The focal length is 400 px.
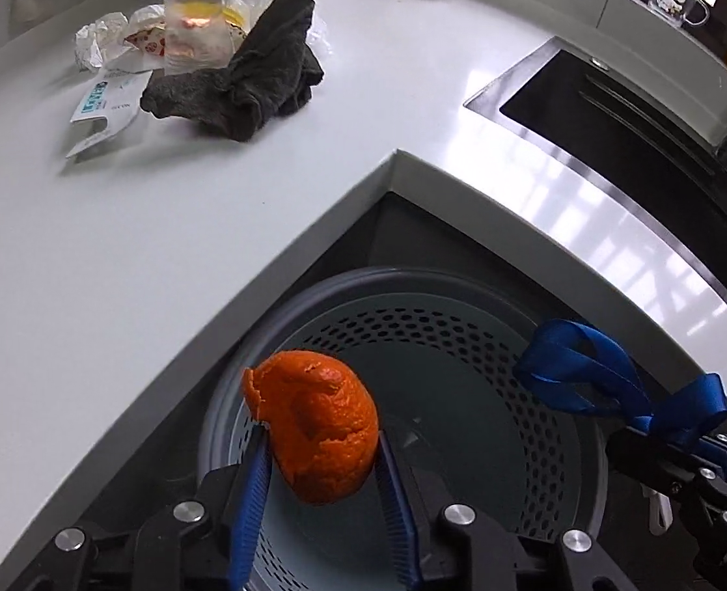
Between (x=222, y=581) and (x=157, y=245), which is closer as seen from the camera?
(x=222, y=581)

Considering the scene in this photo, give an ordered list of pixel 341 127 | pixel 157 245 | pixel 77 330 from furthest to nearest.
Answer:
pixel 341 127 → pixel 157 245 → pixel 77 330

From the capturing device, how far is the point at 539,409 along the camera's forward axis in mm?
287

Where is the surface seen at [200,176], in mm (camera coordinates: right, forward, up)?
(-92, 211, 72)

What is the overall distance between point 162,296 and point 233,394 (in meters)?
0.07

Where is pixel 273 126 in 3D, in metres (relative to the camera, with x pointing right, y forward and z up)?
(-0.057, 0.243, 0.113)

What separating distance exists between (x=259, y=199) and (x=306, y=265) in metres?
0.05

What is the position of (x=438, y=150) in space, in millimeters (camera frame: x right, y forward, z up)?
(51, 250, 97)

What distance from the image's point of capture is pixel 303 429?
101mm

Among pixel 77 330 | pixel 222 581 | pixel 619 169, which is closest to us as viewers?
pixel 222 581

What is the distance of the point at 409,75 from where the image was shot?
0.31m

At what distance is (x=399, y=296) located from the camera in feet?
0.93

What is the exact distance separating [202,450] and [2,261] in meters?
0.17

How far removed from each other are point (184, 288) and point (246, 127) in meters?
0.11

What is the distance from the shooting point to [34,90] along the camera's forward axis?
27.9cm

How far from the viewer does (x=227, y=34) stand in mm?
276

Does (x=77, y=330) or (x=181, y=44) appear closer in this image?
(x=77, y=330)

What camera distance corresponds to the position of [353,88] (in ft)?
0.93

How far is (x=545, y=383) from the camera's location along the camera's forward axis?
165 mm

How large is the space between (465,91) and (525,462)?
1.051ft

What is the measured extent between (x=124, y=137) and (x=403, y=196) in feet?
0.66

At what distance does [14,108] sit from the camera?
10.27 inches

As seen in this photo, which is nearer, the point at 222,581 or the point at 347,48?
the point at 222,581
